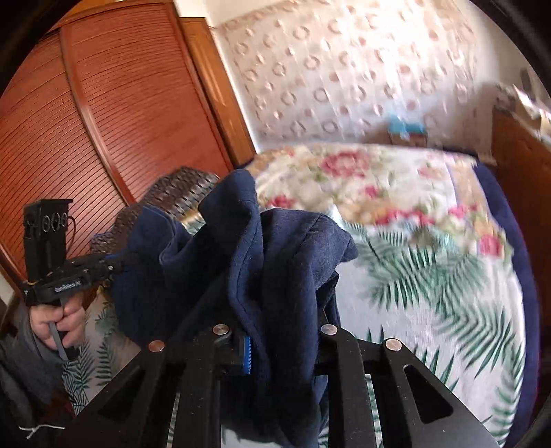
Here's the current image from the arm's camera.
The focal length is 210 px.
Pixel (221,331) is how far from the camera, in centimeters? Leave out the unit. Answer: 7.6
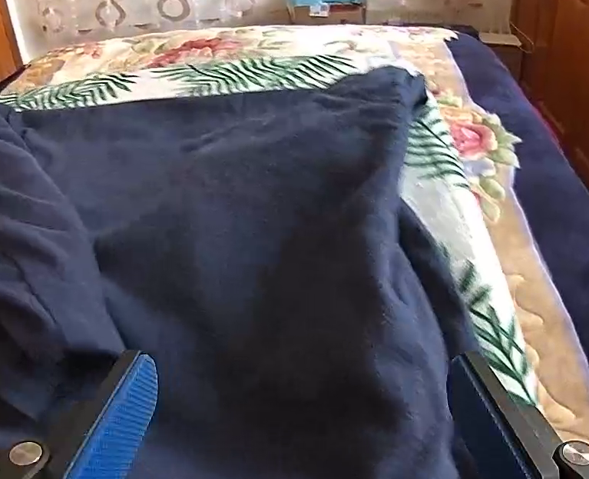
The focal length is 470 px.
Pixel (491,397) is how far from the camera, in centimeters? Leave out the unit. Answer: 8.8
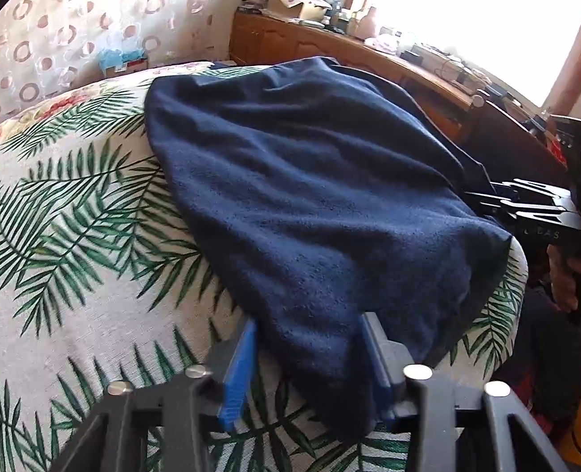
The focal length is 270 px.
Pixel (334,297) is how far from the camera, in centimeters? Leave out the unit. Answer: 11.4
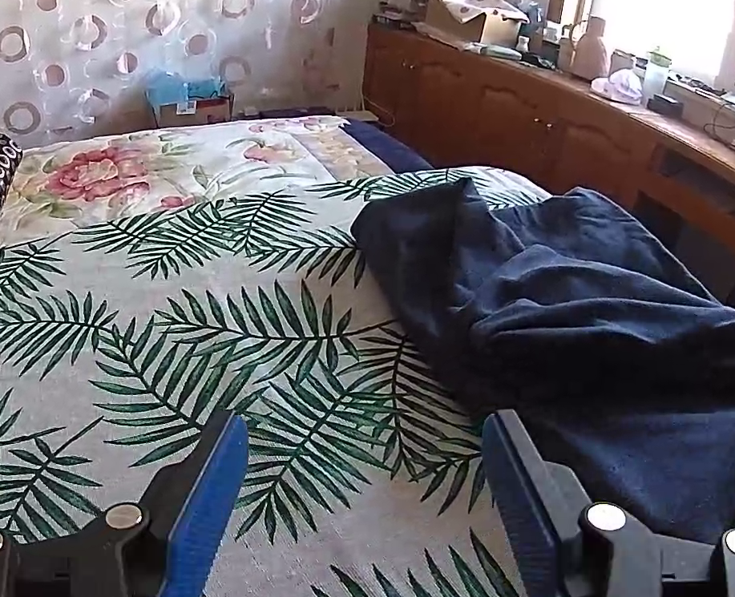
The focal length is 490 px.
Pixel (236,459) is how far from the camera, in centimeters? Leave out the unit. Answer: 10.6
